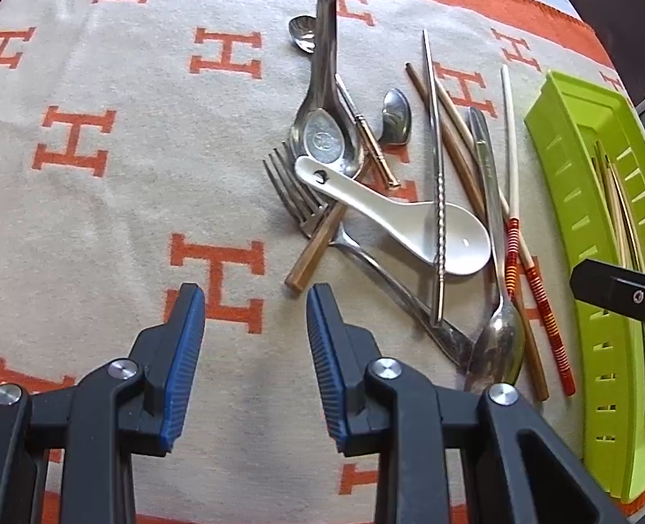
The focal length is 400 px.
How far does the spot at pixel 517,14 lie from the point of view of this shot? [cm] 32.7 centimeters
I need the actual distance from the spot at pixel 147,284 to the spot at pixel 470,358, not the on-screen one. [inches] 6.6 inches
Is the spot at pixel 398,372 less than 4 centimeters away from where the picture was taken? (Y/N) N
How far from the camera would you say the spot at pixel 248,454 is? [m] 0.163 meters
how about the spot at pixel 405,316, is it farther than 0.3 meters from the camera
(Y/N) N
